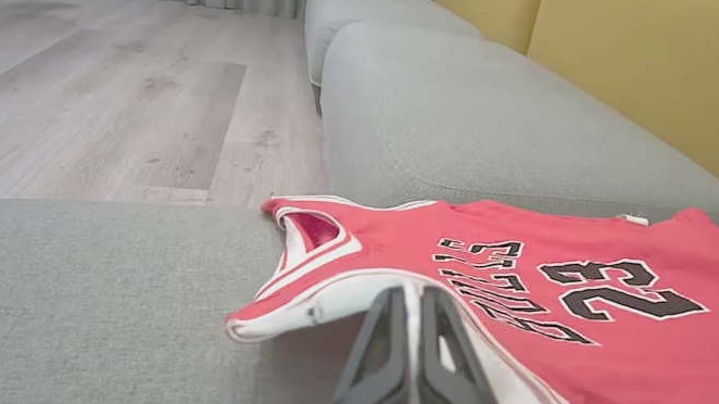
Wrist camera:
Query: What's the spatial distance between the garment at column 639, row 337 and pixel column 366, row 13?
Result: Going straight from the garment at column 639, row 337 to pixel column 366, row 13 covers 1.613 metres.
Query: Distance of the garment at column 639, row 337 from the lens?
Result: The camera is separated from the garment at column 639, row 337 by 0.271 metres.
Query: Which is nearer to the camera, would you say: pixel column 139, row 181 or pixel column 366, row 13?
Result: Between pixel column 139, row 181 and pixel column 366, row 13, the one that comes first in depth is pixel column 139, row 181.
Query: Could you estimate how far pixel column 38, row 285 is from the camera?
Result: Relative to the camera, pixel column 38, row 285 sits at a depth of 0.309 metres.
Query: Report the point-to-point distance between pixel column 139, row 181 and pixel column 38, row 285.
Result: distance from pixel column 139, row 181 to pixel column 38, row 285 is roughly 0.995 metres
